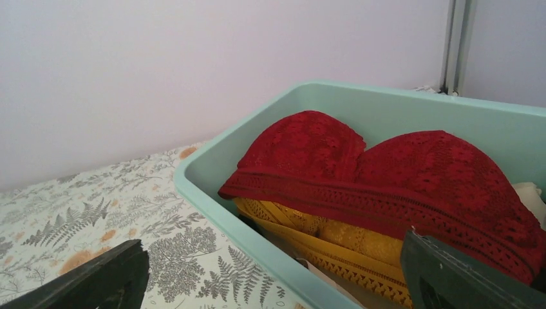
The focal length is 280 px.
Which side of the fingers is the teal tub at (385, 112) on, and how far over?
A: left 11.0 cm B: right 11.0 cm
-> B: right 11.0 cm
Determine whether the red cloth at (423, 183) is positioned to the right of the gripper in the frame.
A: Yes B: No
-> A: Yes
How much reach is still needed along the approach axis to get level with the teal tub at (385, 112)?
A: 11.5 cm B: 39.2 cm C: 21.3 cm
-> C: 21.3 cm
